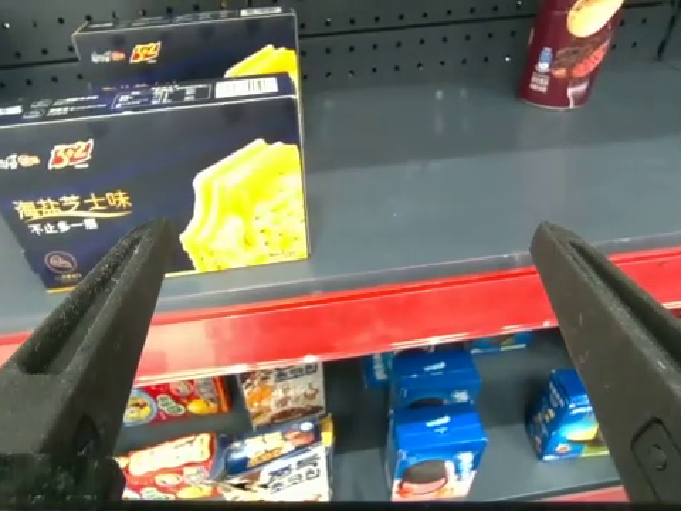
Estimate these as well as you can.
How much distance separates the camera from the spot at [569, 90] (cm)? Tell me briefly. The distance between the lens and the spot at [569, 90] is 43 cm.
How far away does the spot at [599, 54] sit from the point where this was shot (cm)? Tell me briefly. The spot at [599, 54] is at a depth of 42 cm.
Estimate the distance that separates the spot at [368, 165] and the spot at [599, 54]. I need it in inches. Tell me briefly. A string stretched from the spot at [368, 165] to the spot at [599, 54] would measure 9 in.
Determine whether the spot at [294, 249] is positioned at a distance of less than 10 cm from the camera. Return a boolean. false
